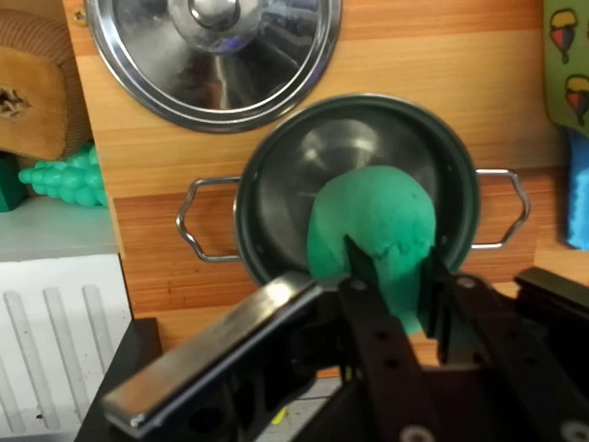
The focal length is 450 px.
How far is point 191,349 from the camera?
0.332ft

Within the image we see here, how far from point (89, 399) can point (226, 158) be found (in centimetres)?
15.2

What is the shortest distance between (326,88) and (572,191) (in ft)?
0.408

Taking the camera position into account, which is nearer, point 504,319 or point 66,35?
point 504,319

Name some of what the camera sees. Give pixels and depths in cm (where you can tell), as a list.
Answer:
- lid (219, 70): 19.0 cm
- green plush toy (373, 202)
- small bowl (290, 185): 19.5 cm

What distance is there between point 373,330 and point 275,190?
0.352ft

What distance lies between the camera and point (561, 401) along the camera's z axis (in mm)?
74

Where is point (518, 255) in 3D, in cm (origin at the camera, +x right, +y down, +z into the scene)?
(11.4, 1.7, 22.4)

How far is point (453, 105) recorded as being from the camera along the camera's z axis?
0.652 ft

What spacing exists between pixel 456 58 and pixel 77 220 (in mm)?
226

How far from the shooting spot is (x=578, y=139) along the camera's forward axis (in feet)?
0.630

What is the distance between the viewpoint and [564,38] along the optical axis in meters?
0.167

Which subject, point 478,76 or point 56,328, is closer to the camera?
point 478,76

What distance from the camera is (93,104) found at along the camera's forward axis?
0.199m

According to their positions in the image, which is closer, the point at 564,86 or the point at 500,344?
the point at 500,344

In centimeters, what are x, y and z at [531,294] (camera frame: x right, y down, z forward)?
(6.6, 2.1, 12.2)

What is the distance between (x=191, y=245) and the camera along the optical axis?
21.4cm

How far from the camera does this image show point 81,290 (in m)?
0.229
